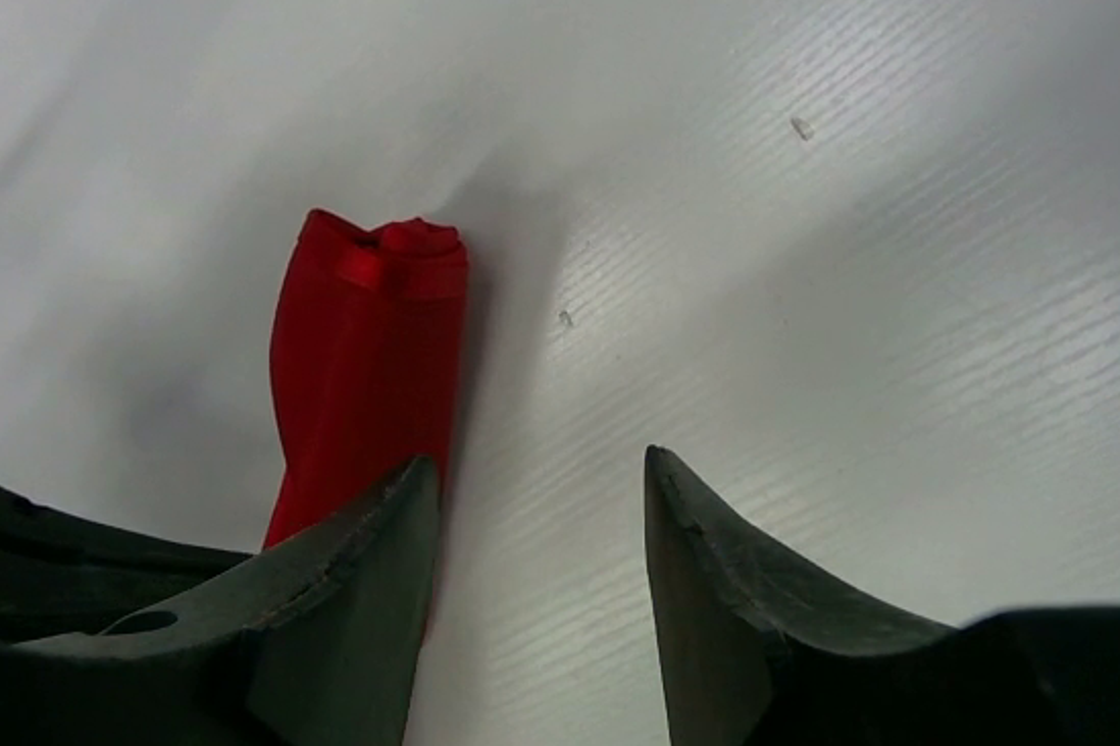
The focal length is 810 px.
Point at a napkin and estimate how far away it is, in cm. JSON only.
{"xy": [364, 353], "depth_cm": 20.9}
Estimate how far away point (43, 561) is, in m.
0.20
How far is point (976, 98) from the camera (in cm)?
21.7
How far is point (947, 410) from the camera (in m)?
0.24
